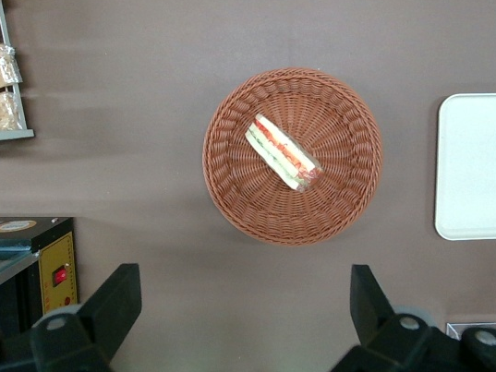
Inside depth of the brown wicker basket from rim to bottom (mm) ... 45
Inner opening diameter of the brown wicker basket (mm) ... 275
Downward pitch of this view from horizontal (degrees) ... 77
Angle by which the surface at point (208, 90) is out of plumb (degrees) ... 90
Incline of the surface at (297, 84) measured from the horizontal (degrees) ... 59
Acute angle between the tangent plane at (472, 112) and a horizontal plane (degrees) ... 0
